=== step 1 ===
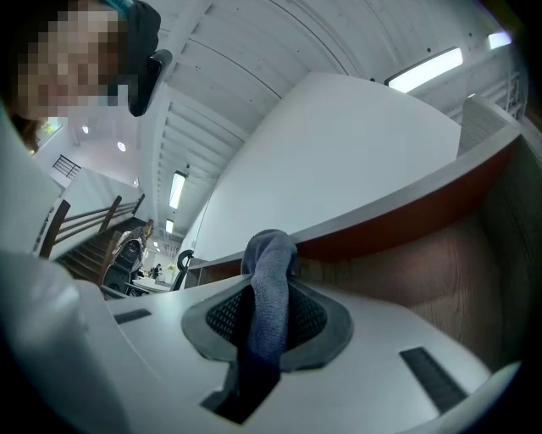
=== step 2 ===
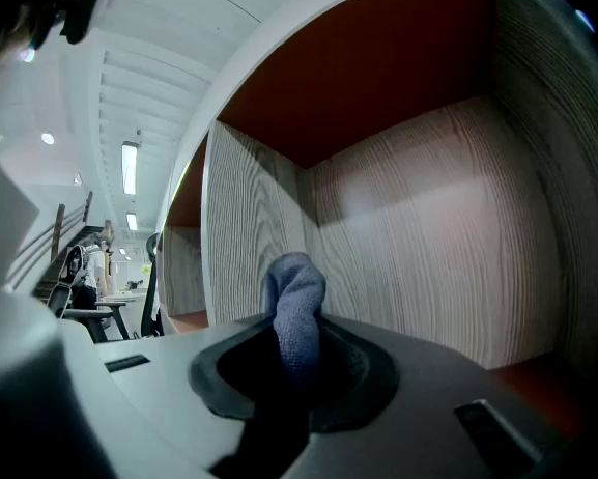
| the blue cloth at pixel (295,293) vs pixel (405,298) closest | The blue cloth at pixel (295,293) |
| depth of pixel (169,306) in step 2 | 265 mm |
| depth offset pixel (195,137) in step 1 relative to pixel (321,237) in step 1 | 1374 mm |
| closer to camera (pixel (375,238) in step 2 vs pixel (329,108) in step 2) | Pixel (329,108) in step 2 |
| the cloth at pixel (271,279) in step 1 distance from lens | 85 mm |
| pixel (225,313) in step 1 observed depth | 63 mm |
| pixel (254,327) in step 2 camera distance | 80 mm |
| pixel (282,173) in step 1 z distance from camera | 445 mm |
